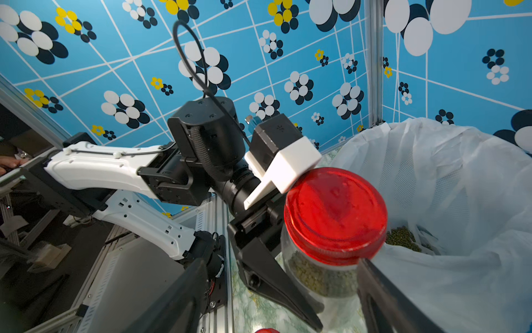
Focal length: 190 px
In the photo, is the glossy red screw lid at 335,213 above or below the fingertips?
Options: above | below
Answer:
above
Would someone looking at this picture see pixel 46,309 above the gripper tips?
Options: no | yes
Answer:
no
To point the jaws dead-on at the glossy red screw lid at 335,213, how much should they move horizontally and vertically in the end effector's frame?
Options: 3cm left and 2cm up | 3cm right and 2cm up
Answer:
3cm right and 2cm up
